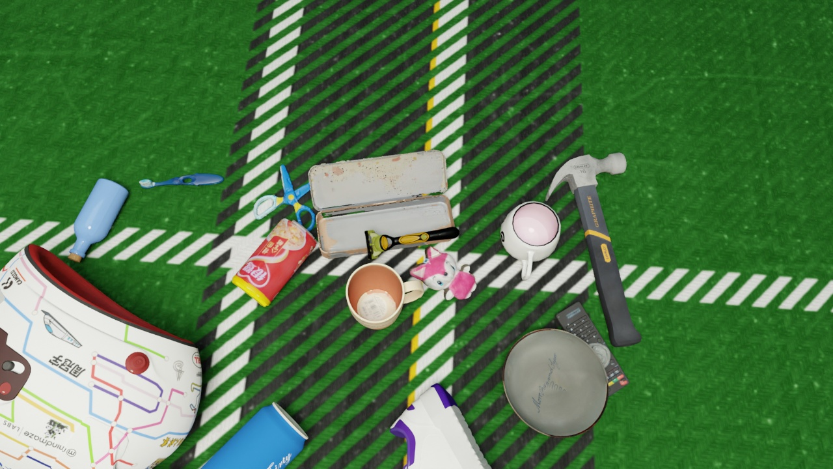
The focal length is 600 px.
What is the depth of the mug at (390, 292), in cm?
86.6
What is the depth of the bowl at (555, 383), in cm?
85.7
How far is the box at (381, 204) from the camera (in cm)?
93.8
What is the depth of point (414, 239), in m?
0.90
